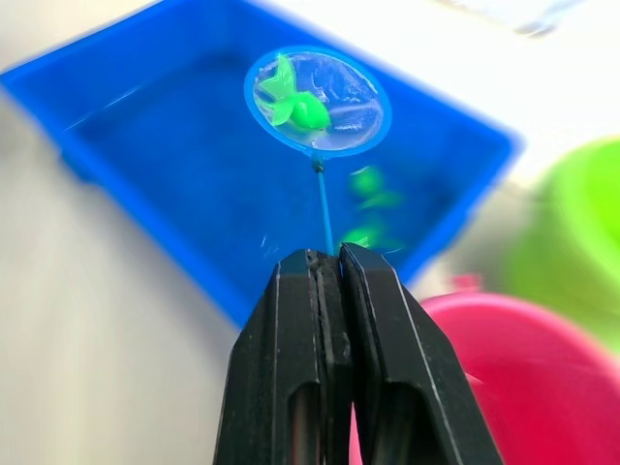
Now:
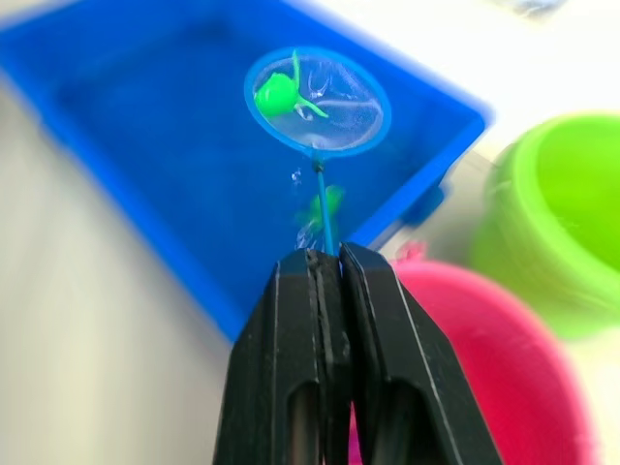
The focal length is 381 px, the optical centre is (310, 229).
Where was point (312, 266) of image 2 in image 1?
on the gripper
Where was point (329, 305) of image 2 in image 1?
on the gripper
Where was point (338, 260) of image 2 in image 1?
on the gripper
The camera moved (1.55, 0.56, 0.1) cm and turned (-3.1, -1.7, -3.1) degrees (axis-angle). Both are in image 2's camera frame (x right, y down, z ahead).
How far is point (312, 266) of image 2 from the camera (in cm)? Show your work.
Same point in image 1: it moves with the camera, so can't triangulate
Estimated depth ≈ 7.6 cm
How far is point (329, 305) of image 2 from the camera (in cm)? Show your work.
Same point in image 1: it moves with the camera, so can't triangulate
Estimated depth ≈ 6.9 cm
